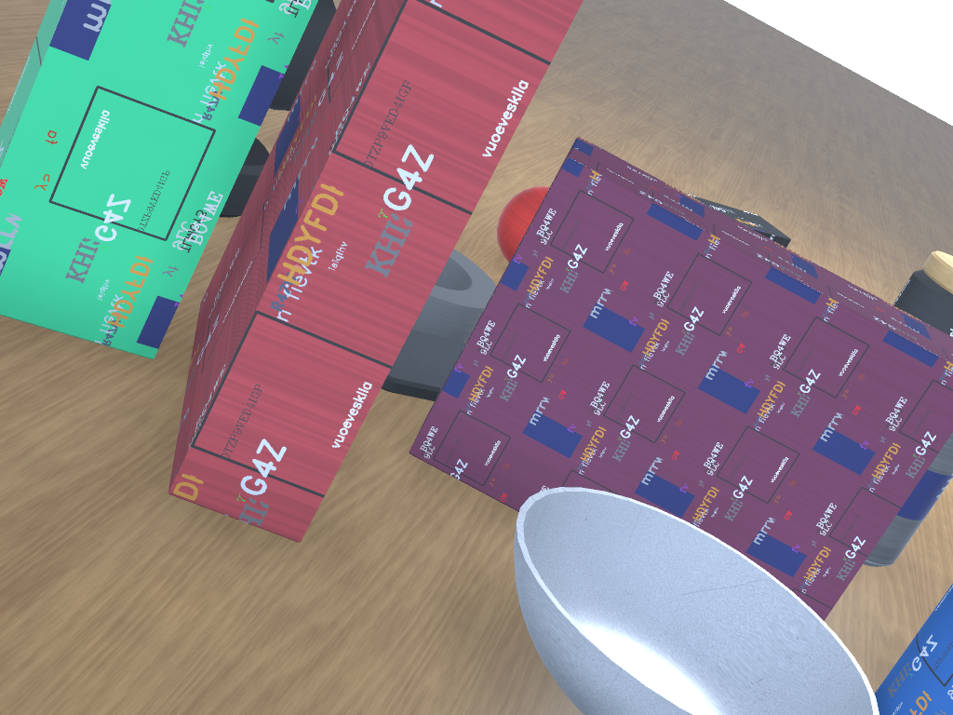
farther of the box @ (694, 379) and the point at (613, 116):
The point at (613, 116).
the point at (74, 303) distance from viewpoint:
65.3 centimeters.
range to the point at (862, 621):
80.8 centimeters.
